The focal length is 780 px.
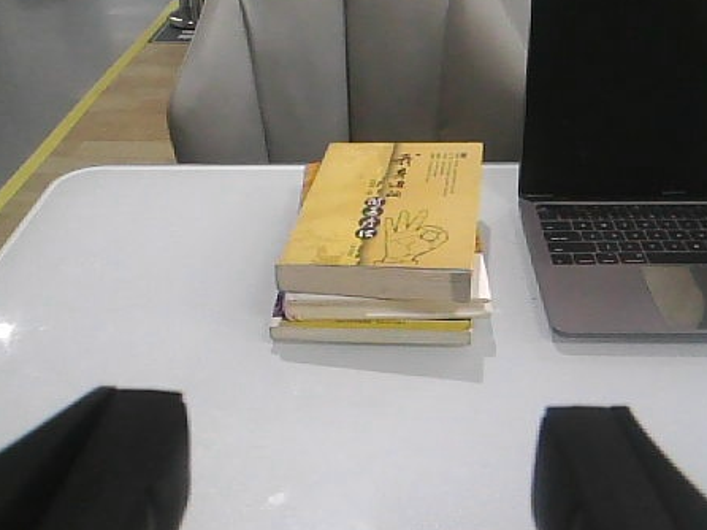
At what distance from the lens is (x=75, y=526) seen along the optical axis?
0.083 m

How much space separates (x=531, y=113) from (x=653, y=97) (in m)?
0.110

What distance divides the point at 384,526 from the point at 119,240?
39.8cm

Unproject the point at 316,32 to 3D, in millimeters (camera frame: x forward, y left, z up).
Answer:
(1056, 50, 313)

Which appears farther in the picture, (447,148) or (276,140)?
(276,140)

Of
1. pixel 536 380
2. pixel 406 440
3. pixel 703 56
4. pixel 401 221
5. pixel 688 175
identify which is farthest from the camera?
pixel 688 175

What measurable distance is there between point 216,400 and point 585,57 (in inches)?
17.18

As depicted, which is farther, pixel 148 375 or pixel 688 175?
pixel 688 175

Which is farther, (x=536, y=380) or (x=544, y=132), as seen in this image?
(x=544, y=132)

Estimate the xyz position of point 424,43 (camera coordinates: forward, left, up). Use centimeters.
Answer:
(104.2, -9.5, 29.6)

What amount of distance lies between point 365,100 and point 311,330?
58.4 centimetres

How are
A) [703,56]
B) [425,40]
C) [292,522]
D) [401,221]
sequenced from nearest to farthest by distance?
[292,522]
[401,221]
[703,56]
[425,40]

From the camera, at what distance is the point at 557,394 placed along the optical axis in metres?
0.538

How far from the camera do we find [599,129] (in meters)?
0.718

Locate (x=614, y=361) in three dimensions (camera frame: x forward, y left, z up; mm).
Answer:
(564, -191, -70)

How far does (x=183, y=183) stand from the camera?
2.670 feet

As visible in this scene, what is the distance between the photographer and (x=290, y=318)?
590mm

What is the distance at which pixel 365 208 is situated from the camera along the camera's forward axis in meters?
0.631

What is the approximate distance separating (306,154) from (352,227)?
0.509m

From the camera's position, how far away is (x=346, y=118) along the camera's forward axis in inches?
43.55

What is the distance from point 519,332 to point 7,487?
1.768 ft

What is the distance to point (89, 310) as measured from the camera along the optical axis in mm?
638

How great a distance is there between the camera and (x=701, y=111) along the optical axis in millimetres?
708
